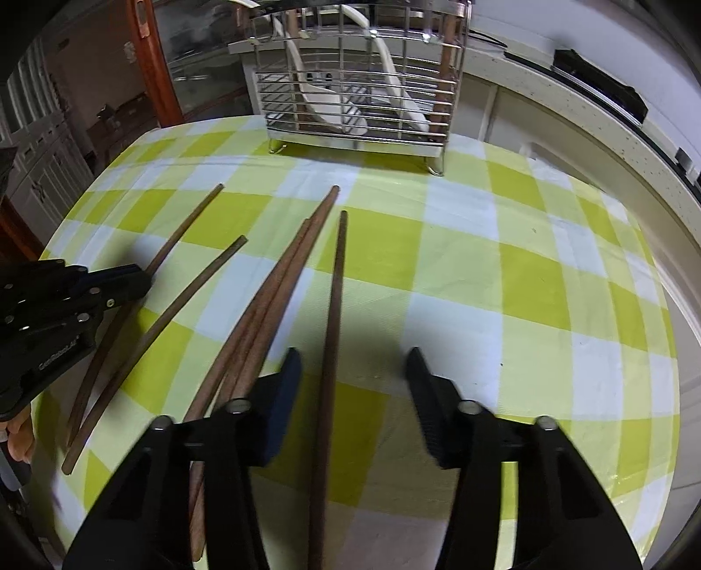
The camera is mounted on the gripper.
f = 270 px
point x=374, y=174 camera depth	8.0 inches
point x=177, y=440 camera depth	2.4 inches
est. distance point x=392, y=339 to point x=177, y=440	4.2 inches
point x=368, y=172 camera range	8.1 inches
